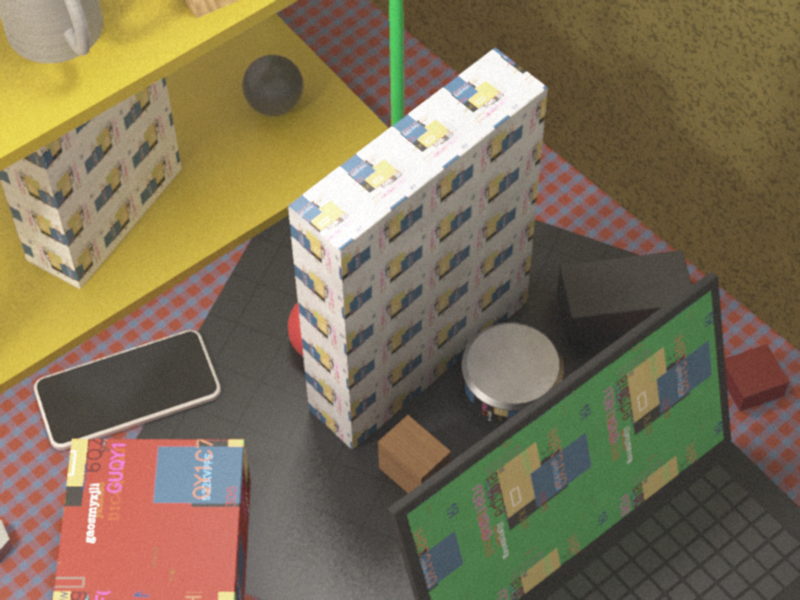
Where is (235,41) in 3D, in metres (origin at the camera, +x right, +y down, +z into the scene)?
(-0.157, -0.247, 1.717)

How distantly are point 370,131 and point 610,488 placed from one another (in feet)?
1.442

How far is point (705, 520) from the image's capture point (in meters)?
1.441

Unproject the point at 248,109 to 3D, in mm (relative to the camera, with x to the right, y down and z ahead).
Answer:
(-141, -177, 1672)

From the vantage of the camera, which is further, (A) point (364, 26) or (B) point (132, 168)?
(A) point (364, 26)

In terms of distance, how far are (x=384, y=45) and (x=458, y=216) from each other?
425mm

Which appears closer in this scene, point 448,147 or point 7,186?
point 448,147

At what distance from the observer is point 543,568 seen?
1.398 metres

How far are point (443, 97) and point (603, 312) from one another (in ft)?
0.940

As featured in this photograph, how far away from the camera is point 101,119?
1461mm

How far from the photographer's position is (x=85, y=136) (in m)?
1.450

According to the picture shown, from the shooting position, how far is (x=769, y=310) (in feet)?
6.392

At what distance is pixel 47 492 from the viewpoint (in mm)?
1474

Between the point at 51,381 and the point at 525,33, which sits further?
the point at 525,33

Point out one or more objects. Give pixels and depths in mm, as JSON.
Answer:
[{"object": "phone", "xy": [127, 389], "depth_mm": 1516}, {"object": "ball", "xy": [272, 85], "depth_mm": 1622}]

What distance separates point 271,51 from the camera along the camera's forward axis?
171.0cm

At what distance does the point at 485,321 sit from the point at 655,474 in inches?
7.92

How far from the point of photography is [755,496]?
4.769 ft
